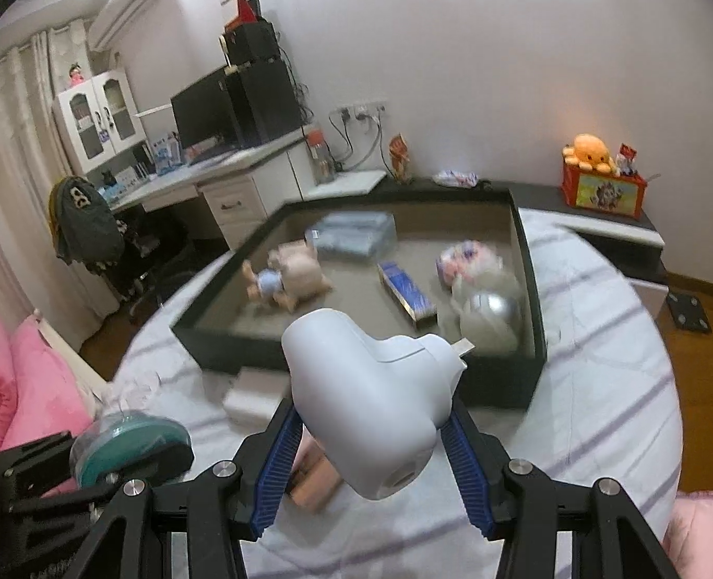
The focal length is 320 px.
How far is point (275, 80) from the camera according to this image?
116.3cm

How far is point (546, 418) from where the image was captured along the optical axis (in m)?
0.165

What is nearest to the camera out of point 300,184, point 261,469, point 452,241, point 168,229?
point 261,469

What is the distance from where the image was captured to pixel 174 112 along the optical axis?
144.0 cm

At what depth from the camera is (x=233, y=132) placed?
56.89 inches

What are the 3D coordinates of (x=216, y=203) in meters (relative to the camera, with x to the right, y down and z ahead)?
(-0.587, -0.373, 1.237)

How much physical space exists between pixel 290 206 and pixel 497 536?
40.7 cm

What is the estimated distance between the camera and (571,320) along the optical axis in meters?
0.218

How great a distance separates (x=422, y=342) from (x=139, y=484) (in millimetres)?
99

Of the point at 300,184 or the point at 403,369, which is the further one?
the point at 300,184

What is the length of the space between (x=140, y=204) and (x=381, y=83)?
1418 millimetres

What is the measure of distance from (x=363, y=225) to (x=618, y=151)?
4.291 ft

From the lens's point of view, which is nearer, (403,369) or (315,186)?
(403,369)

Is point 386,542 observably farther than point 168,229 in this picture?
No

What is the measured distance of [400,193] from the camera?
1.167 feet

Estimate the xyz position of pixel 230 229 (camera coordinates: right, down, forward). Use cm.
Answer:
(-54.1, -26.8, 130.9)

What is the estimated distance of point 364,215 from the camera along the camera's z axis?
1.186ft

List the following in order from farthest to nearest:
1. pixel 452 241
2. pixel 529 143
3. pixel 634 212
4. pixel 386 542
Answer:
pixel 529 143 → pixel 634 212 → pixel 452 241 → pixel 386 542

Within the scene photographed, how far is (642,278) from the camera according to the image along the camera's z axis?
2.635ft

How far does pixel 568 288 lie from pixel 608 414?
0.421 feet

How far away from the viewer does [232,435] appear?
0.208 metres

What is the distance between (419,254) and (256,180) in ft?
3.223

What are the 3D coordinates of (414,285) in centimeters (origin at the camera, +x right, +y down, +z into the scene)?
(4.9, -0.4, 27.0)
